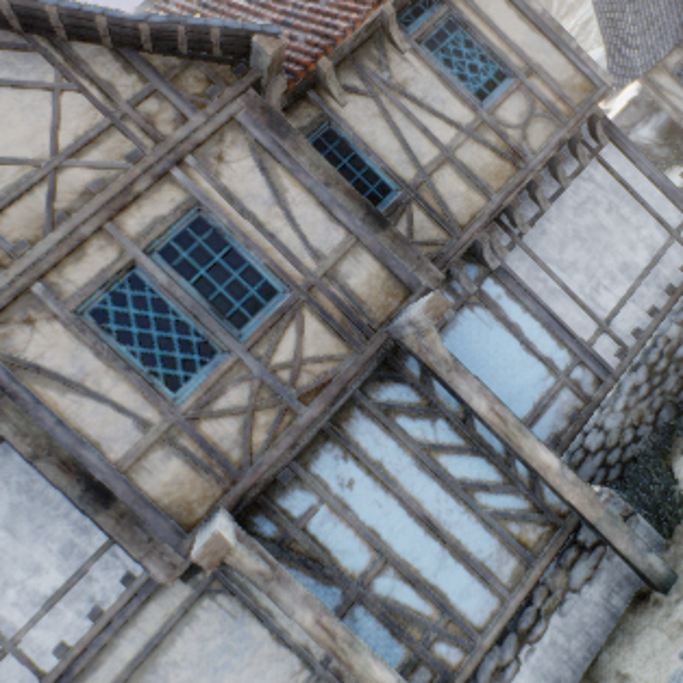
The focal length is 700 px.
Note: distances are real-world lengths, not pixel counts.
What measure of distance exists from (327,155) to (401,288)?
234cm

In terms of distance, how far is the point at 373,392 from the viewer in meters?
7.67

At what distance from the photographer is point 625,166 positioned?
399 inches

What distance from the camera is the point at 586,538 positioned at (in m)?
7.82

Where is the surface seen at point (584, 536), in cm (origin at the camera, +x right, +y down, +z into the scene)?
(276, 215, 783)

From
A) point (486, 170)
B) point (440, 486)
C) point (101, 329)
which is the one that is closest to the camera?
point (101, 329)

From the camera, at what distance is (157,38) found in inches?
285

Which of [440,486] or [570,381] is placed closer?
[440,486]

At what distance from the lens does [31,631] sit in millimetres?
8898

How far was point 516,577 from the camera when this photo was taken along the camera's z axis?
772cm

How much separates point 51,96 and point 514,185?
5.63 metres

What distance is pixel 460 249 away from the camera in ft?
29.3

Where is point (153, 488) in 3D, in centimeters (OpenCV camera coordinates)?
(-172, 133, 710)

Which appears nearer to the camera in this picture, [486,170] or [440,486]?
[440,486]

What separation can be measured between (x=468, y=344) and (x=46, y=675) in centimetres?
624

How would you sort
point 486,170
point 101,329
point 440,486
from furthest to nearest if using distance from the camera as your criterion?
point 486,170
point 440,486
point 101,329

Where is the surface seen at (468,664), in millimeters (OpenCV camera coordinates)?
(1370, 3279, 7511)

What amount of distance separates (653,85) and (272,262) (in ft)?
53.8

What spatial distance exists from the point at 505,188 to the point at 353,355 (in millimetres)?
3472

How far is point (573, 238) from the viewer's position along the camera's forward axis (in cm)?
988

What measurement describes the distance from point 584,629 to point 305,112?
22.8 feet

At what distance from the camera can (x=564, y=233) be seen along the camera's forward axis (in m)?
9.87
